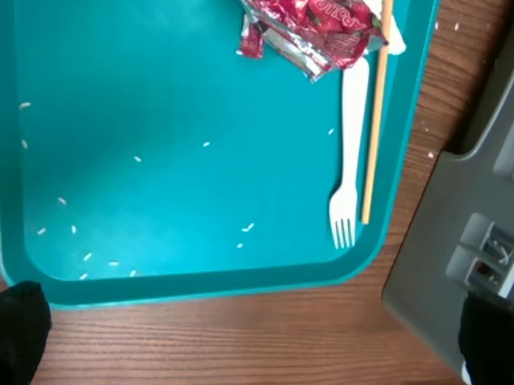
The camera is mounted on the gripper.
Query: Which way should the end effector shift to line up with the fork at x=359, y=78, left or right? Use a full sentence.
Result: The fork at x=359, y=78 is positioned to the gripper's right.
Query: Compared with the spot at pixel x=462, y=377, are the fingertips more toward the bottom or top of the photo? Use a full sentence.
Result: The fingertips are nearer the top of the photo than the spot at pixel x=462, y=377.
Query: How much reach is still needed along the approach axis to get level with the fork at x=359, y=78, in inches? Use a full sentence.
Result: The forward distance from the fingertips along the gripper's axis to the fork at x=359, y=78 is 9.9 in.
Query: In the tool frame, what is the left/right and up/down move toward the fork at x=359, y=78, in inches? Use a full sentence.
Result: To center the fork at x=359, y=78 on the tool axis, the gripper moves 3.1 in right and 0.9 in down.
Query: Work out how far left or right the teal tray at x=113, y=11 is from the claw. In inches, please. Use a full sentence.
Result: For the fingers to line up with the teal tray at x=113, y=11, the hand should shift 3.5 in left.
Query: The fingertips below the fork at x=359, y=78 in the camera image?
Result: Yes.
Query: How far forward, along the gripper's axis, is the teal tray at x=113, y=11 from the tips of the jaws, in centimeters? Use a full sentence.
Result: Counting only the direction the gripper points, the teal tray at x=113, y=11 is ahead of the jaw tips by 20.9 cm.
